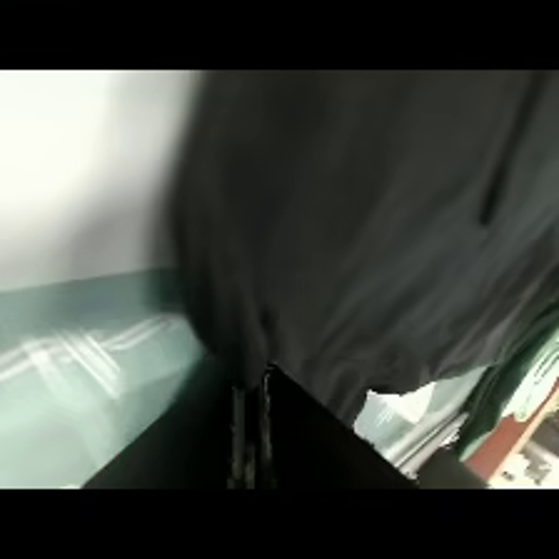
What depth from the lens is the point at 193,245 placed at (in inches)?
6.31

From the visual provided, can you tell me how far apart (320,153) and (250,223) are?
0.030 m

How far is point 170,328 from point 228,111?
6.5cm

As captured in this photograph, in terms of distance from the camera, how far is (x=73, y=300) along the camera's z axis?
14.0cm

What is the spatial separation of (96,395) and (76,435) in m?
0.014

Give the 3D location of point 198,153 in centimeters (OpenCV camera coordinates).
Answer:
(-1.5, -3.2, 14.3)

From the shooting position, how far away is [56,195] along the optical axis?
0.394ft

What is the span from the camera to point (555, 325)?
75.4cm

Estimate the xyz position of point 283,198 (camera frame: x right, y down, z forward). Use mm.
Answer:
(7, -27, 179)

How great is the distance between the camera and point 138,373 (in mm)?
175

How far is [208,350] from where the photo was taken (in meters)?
0.196

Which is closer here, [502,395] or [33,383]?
[33,383]

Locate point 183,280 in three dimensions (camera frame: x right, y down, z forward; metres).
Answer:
(-0.021, -0.002, 0.165)

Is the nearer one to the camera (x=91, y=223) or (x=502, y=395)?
(x=91, y=223)

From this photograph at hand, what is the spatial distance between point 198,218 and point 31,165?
0.052 m

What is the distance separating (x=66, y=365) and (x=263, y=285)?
7.3 cm

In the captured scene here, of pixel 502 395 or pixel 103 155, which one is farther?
pixel 502 395

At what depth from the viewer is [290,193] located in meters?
0.180

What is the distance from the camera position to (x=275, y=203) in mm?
178

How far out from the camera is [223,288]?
7.08 inches

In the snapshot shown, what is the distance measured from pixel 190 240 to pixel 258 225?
27mm

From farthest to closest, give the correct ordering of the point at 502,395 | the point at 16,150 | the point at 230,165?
the point at 502,395 > the point at 230,165 > the point at 16,150

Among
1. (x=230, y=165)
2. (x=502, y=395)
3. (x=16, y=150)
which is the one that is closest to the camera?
(x=16, y=150)
